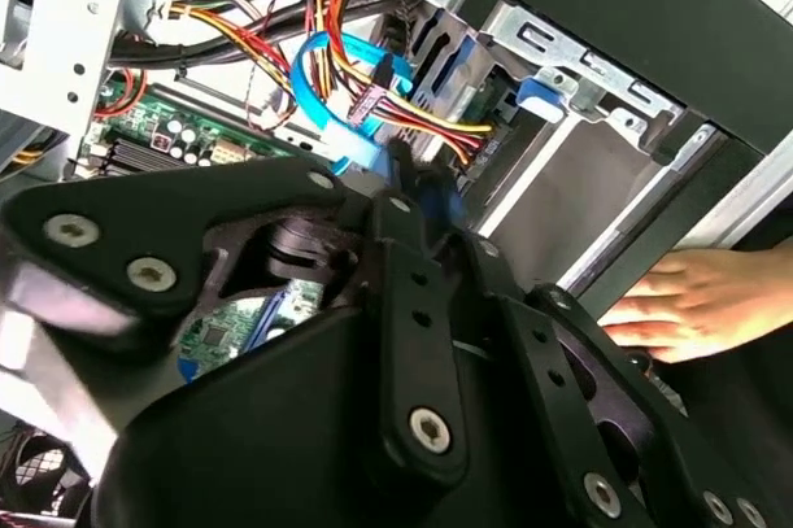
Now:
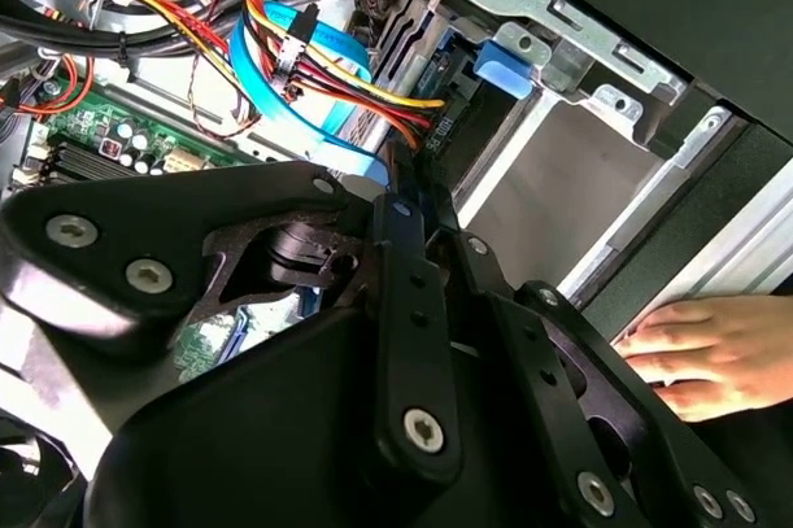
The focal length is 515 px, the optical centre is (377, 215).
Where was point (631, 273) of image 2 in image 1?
[634, 251]
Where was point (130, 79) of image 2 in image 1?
[176, 78]
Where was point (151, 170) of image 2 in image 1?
[199, 161]
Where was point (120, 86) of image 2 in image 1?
[168, 86]
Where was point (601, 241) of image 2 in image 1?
[611, 227]
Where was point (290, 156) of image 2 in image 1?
[318, 140]
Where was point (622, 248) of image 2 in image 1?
[627, 231]
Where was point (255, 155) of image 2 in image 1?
[289, 141]
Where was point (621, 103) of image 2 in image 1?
[630, 121]
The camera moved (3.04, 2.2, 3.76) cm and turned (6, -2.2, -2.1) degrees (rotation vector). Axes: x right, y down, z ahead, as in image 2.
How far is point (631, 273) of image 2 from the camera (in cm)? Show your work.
Same point in image 1: (634, 251)
Lens distortion: small
With the camera's turn undone = (634, 251) rotated by (-6, 2.2, 2.1) degrees = (661, 317)
Disparity in y = 317 − 273 = 44 px
Pixels from centre = 317 − 215 = 102 px
Depth = (focal length × move down − pixels from centre × move ahead) / disparity = (515 × 2.2 − 102 × 3.76) / 44 = (1133 − 383.52) / 44 = 749.48 / 44 = 17.0 cm
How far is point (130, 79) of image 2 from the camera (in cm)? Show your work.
Same point in image 1: (176, 78)
Lens distortion: small
With the camera's turn undone = (176, 78) rotated by (-6, 2.2, 2.1) degrees = (207, 129)
Disparity in x = 207 − 130 = 77 px
Pixels from centre = 207 − 377 = -170 px
Depth = (focal length × move right − pixels from centre × move ahead) / disparity = (515 × 3.04 − (-170) × 3.76) / 77 = (1565.6 − (-639.2)) / 77 = 2204.8 / 77 = 28.6 cm
